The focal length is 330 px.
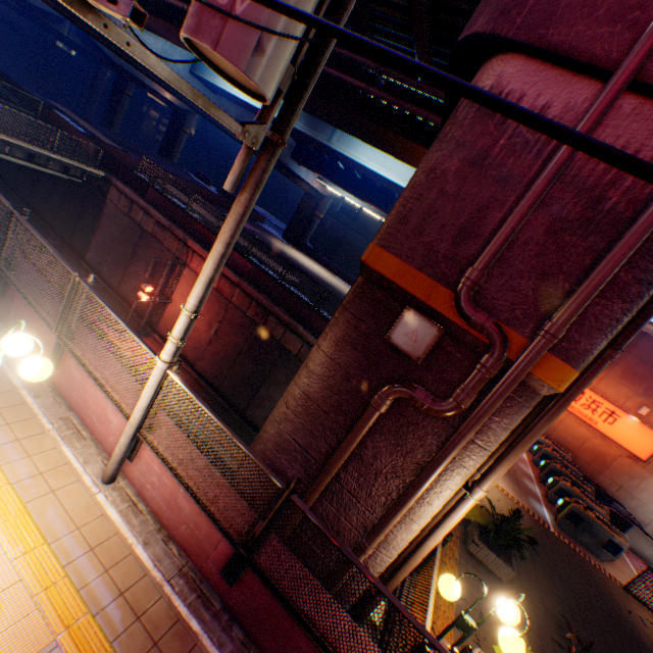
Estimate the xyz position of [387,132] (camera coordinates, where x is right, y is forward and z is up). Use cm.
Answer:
(167, 898, 535)

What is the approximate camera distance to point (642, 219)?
11.3ft

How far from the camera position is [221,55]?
7.89 ft

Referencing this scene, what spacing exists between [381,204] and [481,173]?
22.8 metres

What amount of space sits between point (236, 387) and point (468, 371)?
15.0 meters

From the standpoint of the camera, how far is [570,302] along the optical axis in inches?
146

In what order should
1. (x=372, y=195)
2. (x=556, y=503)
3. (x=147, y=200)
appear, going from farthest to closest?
(x=372, y=195) > (x=147, y=200) > (x=556, y=503)

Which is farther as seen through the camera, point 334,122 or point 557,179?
point 334,122

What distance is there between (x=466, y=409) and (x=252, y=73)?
4.46 meters

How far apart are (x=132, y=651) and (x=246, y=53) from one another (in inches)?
236

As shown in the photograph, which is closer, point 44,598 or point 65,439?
point 44,598

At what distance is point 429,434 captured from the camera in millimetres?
4727

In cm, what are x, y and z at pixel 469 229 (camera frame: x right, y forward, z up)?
(191, 434, 130)

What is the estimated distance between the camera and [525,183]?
160 inches

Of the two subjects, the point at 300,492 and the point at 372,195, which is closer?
the point at 300,492

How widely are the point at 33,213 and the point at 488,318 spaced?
32.6m

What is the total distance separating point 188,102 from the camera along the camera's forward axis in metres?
20.9

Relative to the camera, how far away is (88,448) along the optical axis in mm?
5262

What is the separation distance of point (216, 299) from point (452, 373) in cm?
1554

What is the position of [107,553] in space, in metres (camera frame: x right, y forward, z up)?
(-2.86, 4.26, -2.96)

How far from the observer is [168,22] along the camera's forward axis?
11.9m

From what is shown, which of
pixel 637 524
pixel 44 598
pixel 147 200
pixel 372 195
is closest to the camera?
pixel 44 598

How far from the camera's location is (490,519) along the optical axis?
8039 mm
